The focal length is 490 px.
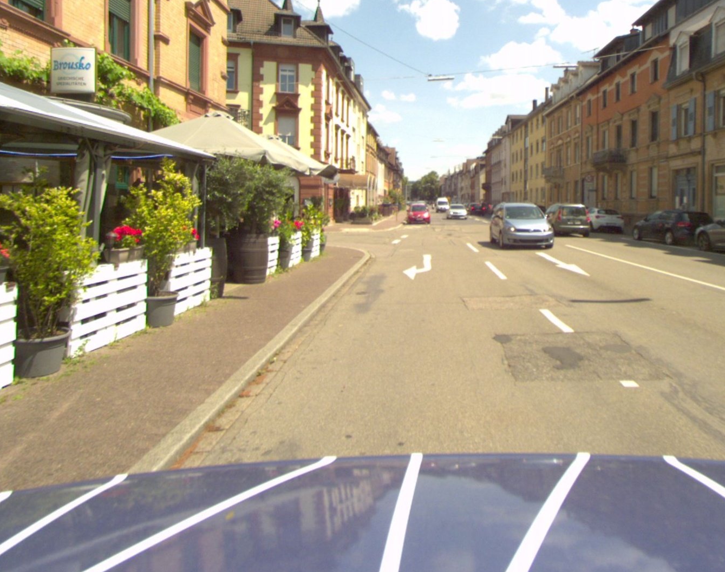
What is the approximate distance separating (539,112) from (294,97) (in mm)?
33147

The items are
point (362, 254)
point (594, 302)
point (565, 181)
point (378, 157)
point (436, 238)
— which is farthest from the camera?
point (378, 157)

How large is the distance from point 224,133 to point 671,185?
2381cm

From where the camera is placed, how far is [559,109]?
43.8 metres

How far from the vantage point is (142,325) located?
20.5 feet

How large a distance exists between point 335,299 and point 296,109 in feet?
77.2

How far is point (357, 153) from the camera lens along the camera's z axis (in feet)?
153

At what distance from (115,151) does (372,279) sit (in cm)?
705

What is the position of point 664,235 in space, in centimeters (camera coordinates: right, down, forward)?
(1208, -193, 1831)

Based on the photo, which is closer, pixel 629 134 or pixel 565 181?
pixel 629 134

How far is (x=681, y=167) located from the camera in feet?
75.2

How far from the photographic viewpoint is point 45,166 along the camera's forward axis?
7390 millimetres

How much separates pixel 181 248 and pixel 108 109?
19.7ft

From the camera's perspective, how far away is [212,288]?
7.97m

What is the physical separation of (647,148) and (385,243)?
17542mm

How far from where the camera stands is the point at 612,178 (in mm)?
32184

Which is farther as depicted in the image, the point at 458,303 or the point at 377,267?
the point at 377,267

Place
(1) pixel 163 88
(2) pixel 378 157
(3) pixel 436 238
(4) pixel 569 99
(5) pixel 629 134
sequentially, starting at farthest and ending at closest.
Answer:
(2) pixel 378 157
(4) pixel 569 99
(5) pixel 629 134
(3) pixel 436 238
(1) pixel 163 88

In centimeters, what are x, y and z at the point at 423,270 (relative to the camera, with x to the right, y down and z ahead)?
(163, -42, 1267)

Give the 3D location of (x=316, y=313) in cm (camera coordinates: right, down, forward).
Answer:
(-65, 38, 792)

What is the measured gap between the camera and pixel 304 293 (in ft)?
30.9

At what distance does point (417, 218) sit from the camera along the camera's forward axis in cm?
3608

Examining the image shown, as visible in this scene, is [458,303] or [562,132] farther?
[562,132]
